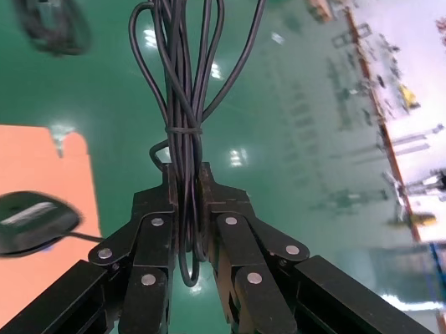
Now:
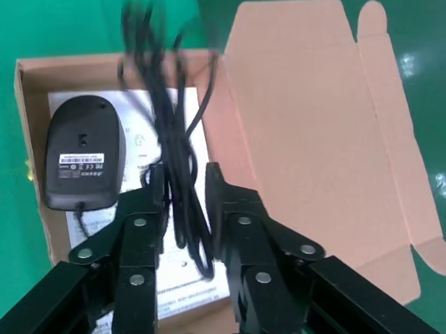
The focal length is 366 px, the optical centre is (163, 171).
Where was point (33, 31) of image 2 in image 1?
out of view
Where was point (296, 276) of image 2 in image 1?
on the gripper
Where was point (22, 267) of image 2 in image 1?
out of view
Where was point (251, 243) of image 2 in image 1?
on the gripper
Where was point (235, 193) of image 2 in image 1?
on the gripper
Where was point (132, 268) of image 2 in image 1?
on the gripper
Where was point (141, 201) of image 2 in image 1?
on the gripper
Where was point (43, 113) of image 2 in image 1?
out of view
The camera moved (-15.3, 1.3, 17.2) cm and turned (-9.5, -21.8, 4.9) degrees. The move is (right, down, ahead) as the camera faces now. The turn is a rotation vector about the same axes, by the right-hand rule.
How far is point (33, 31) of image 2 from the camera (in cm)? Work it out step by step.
Same point in image 1: out of view, so can't triangulate
Depth ≈ 31.1 cm
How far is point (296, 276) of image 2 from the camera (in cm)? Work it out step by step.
Same point in image 1: it moves with the camera, so can't triangulate
Depth ≈ 9.5 cm
